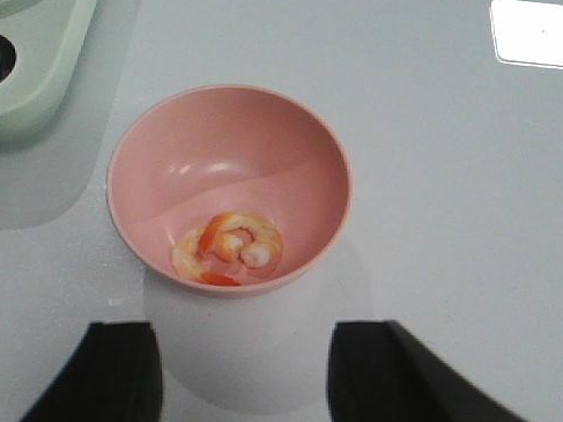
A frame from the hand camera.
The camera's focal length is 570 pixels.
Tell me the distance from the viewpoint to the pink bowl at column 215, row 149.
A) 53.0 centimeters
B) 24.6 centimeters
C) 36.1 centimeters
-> C
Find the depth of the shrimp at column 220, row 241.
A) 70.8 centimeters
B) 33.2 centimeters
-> B
